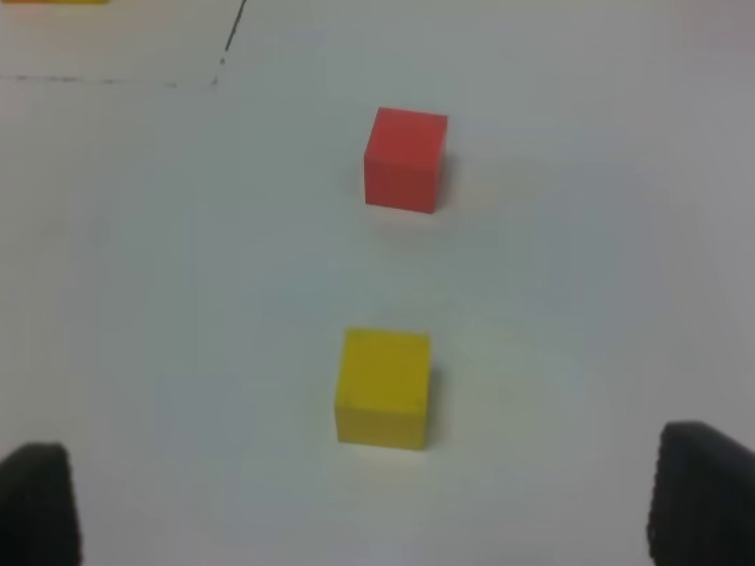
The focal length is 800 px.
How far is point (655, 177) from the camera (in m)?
0.45
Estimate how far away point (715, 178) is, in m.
0.44
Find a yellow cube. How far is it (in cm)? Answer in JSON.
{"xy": [383, 388], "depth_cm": 34.4}
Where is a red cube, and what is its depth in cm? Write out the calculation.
Position in the image: (406, 161)
Endpoints: (398, 208), (409, 111)
Size in pixels = √((409 − 398)² + (208 − 111)²) = 98 px
Actual size ≈ 5.3 cm
Depth = focal length × actual size ÷ size in pixels = 800 × 5.3 ÷ 98 = 43.3 cm
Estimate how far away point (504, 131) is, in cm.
47.6
